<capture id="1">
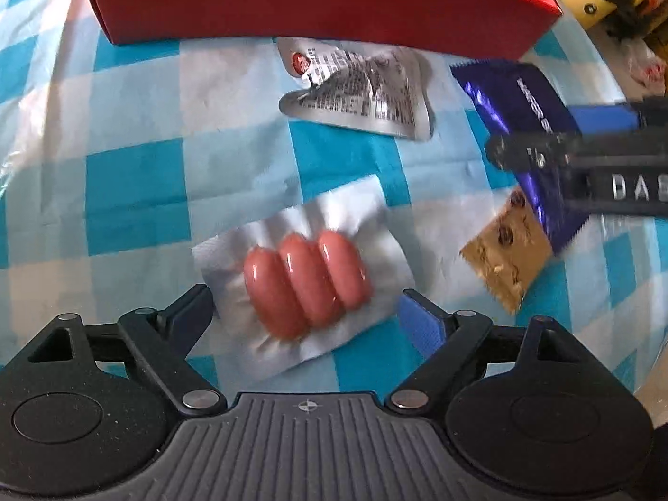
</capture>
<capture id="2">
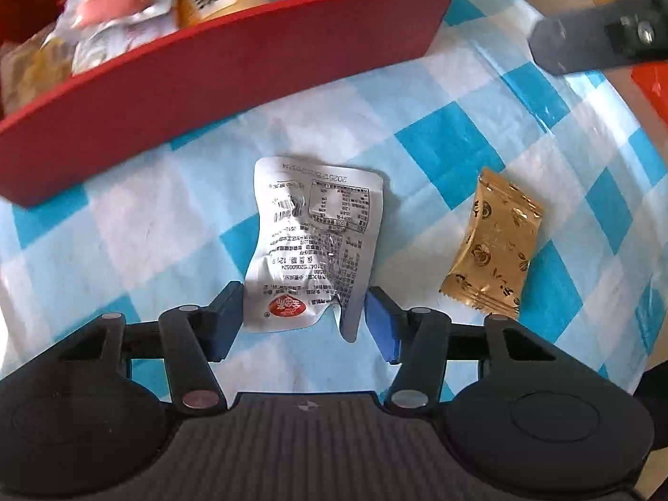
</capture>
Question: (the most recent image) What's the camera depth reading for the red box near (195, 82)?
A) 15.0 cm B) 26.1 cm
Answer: A) 15.0 cm

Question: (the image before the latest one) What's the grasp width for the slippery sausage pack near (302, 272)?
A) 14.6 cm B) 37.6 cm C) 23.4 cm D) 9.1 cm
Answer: D) 9.1 cm

